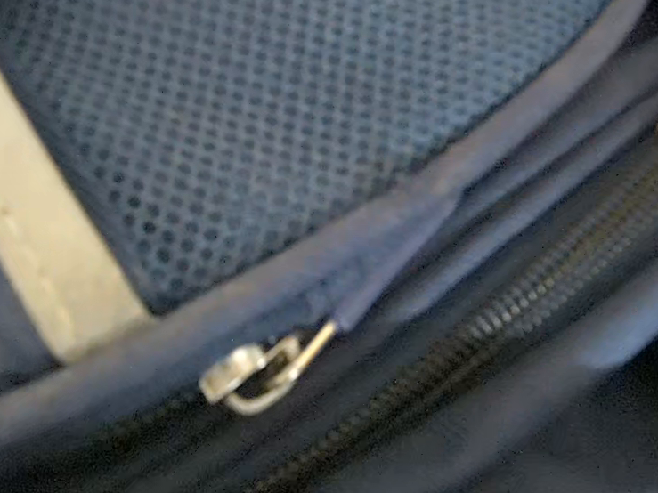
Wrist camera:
Camera-to-surface at (x=65, y=247) range?
Options: 4.0 cm | 6.2 cm
6.2 cm
what depth is the surface at (x=501, y=87) at
Options: 15.6 cm | 8.4 cm
8.4 cm
What's the range from the camera to the surface at (x=412, y=14)?
Options: 8.4 cm | 4.4 cm
8.4 cm
